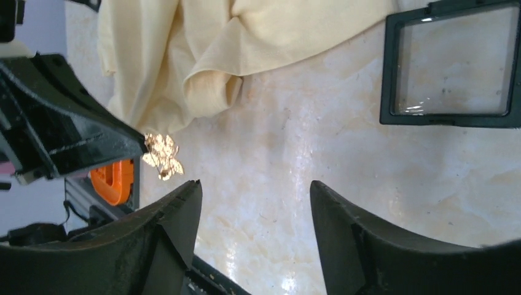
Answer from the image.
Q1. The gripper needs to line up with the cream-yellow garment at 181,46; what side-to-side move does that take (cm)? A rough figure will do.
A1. 9 centimeters left

